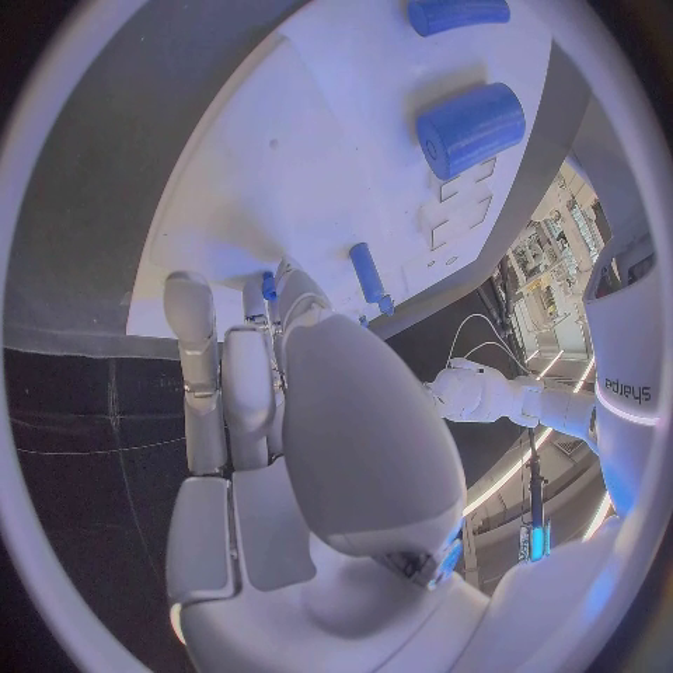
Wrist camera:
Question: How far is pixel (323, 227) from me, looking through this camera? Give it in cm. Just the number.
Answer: 13

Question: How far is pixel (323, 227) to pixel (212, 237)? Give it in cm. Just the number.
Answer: 8

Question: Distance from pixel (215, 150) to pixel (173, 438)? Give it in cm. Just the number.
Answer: 77

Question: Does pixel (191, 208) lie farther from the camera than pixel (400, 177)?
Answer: no

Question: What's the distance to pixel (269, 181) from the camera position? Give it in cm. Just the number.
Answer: 9

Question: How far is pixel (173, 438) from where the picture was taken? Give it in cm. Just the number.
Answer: 50

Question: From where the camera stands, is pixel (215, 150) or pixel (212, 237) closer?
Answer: pixel (215, 150)

